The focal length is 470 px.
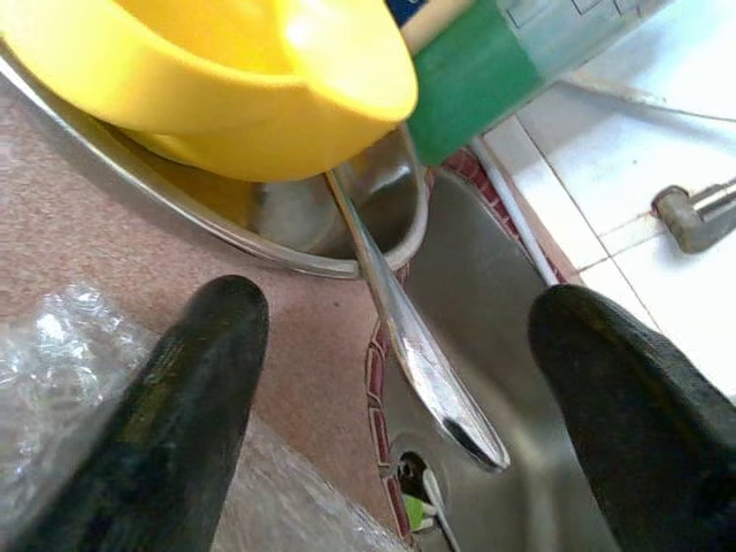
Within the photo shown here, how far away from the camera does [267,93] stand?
0.09 meters

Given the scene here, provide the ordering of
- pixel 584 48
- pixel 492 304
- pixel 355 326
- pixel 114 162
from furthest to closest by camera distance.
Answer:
pixel 492 304 → pixel 584 48 → pixel 355 326 → pixel 114 162

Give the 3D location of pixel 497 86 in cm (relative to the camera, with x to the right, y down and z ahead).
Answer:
(6.8, -10.4, 24.7)

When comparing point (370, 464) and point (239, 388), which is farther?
point (370, 464)

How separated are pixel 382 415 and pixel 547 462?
0.44m

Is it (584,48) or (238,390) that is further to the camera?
(584,48)

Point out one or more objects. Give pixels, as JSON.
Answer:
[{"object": "steel bowl", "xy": [286, 247]}, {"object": "spoon", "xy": [403, 334]}]

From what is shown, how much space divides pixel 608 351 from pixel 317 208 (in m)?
0.10

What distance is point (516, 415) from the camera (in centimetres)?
52.9

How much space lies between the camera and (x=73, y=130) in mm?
92

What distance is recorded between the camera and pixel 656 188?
440 mm

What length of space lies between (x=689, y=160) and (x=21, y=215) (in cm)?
49.7

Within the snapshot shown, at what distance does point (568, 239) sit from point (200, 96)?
47.4cm

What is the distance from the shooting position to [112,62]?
0.08 meters

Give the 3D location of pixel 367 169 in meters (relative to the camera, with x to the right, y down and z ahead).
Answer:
(-0.001, -0.046, 0.193)

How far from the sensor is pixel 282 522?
3.77 inches

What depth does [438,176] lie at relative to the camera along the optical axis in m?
0.36

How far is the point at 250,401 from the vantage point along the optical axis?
0.288 feet
